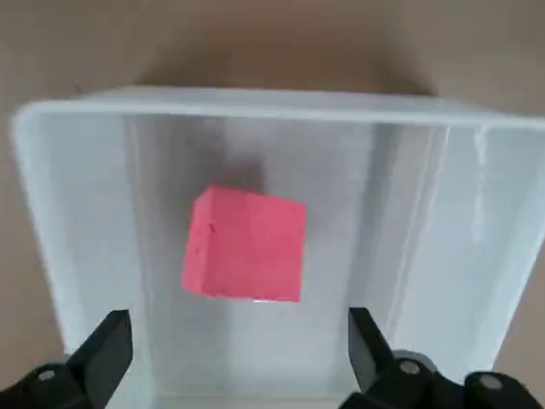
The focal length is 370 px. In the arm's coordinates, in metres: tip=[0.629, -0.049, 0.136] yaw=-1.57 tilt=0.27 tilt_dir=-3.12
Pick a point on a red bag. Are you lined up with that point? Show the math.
Red bag: at (244, 246)
Where the gripper would land: (248, 223)
Offset right in the image ≈ -0.003 m
Offset up in the image ≈ -0.011 m
Image right, in the arm's axes = (cos(yaw), sin(yaw)) = (cos(-1.57), sin(-1.57)) = (0.001, -1.000)
Image up, in the arm's axes = (-sin(yaw), cos(yaw)) = (1.000, 0.001)
Move = offset right × image right + offset up × image up = -0.003 × (0.001, -1.000) + (-0.011) × (1.000, 0.001) = (-0.011, 0.003) m
Goal = tip + move = (0.629, -0.049) + (-0.011, 0.003) = (0.618, -0.046) m
Distance to move = √((-0.011)² + 0.003²) = 0.011 m
Lined up (within 0.02 m)? 0.011 < 0.02, so yes
